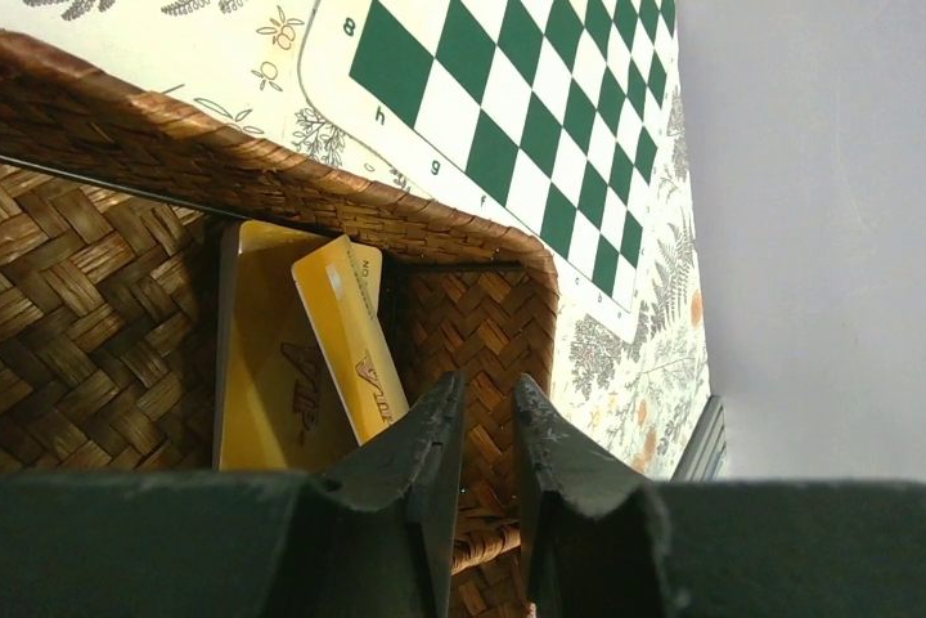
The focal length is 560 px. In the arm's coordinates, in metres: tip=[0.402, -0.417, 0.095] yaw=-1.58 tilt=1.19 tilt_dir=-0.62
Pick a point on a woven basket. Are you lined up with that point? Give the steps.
Woven basket: at (82, 260)
Spot straight below the gripper: (377, 374)
Offset right in the image: about -0.066 m
Offset up in the image: about 0.032 m
Image right, in the arm's axes = (cos(yaw), sin(yaw)) = (cos(-1.58), sin(-1.58)) = (-0.009, -1.000)
Image up, in the arm's axes = (-sin(yaw), cos(yaw)) = (1.000, -0.009)
Move = offset right * image right + offset up * image up = -0.066 * (-0.009, -1.000) + 0.032 * (1.000, -0.009) = (0.033, 0.066) m
New position = tip + move = (0.402, -0.417) + (0.033, 0.066) = (0.435, -0.351) m
Distance to move = sqrt(0.033^2 + 0.066^2) = 0.074 m
Lined up (within 0.02 m)? 0.074 >= 0.02, so no
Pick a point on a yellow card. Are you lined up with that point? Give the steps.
Yellow card: at (336, 295)
Spot straight below the gripper: (377, 374)
Offset right in the image: about -0.013 m
Offset up in the image: about 0.024 m
Image right, in the arm's axes = (cos(yaw), sin(yaw)) = (cos(-1.58), sin(-1.58)) = (-0.009, -1.000)
Image up, in the arm's axes = (-sin(yaw), cos(yaw)) = (1.000, -0.009)
Move = offset right * image right + offset up * image up = -0.013 * (-0.009, -1.000) + 0.024 * (1.000, -0.009) = (0.024, 0.013) m
New position = tip + move = (0.402, -0.417) + (0.024, 0.013) = (0.426, -0.404) m
Distance to move = sqrt(0.024^2 + 0.013^2) = 0.027 m
Lined up (within 0.02 m)? 0.027 >= 0.02, so no
